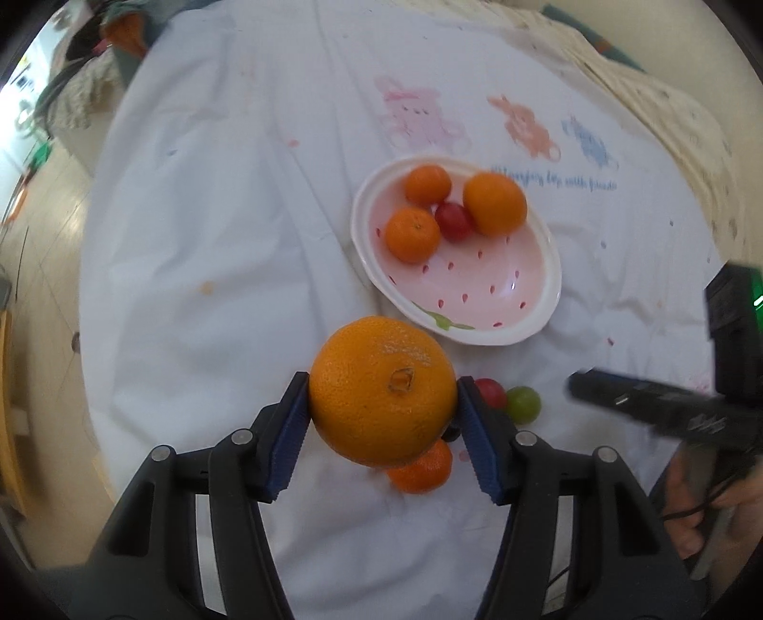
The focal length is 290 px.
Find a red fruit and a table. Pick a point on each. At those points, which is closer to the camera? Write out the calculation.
Red fruit: at (454, 221), depth ~ 24.2 cm
Table: at (215, 286), depth ~ 17.9 cm
Depths: 17.9 < 24.2
Closer to the camera: table
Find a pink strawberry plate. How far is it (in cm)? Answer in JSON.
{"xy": [501, 305], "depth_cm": 24.2}
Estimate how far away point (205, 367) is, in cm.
16.4
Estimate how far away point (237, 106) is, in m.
0.25
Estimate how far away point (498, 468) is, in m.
0.07
